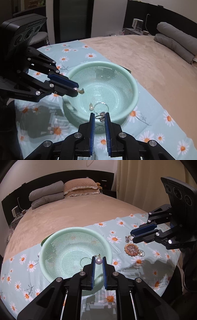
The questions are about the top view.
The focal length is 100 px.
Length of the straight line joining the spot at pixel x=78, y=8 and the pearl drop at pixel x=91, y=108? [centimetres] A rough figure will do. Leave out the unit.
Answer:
173
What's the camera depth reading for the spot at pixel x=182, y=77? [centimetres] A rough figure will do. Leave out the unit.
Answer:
52
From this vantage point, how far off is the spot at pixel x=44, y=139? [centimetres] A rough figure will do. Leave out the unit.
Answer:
21
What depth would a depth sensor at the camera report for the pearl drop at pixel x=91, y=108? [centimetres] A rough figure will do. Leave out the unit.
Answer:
30
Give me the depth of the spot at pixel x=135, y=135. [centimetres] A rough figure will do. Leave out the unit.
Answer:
24
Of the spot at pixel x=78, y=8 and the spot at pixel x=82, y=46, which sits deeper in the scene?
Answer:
spot at pixel x=78, y=8
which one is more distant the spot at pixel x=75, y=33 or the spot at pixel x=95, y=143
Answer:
spot at pixel x=75, y=33
